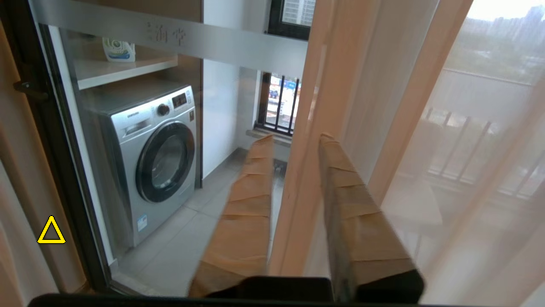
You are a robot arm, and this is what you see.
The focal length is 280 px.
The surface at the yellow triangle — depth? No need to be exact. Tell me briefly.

The surface at the yellow triangle has a depth from the camera of 42in.

